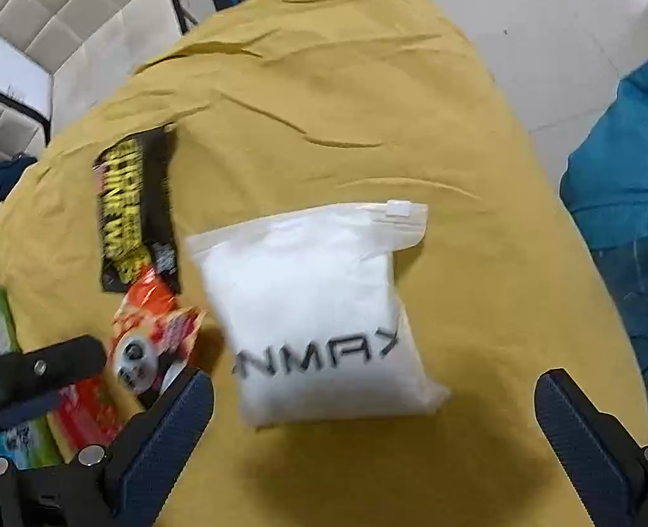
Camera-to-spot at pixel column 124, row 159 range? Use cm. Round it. 24 centimetres
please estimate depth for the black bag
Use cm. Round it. 24 centimetres
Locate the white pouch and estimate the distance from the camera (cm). column 325, row 317, 17 centimetres
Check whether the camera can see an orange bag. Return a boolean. true
